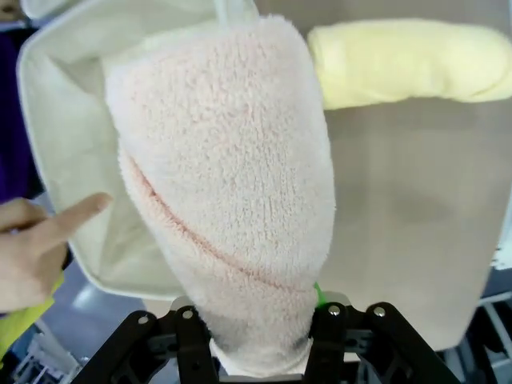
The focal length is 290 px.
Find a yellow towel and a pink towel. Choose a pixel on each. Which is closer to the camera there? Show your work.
Yellow towel: pixel (381, 60), depth ≈ 20.5 cm
Pink towel: pixel (219, 120), depth ≈ 6.9 cm
Compare the depths: 6.9 < 20.5
Closer to the camera: pink towel
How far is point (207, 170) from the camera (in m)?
0.07
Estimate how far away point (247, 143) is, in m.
0.07
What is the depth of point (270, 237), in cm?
8.6
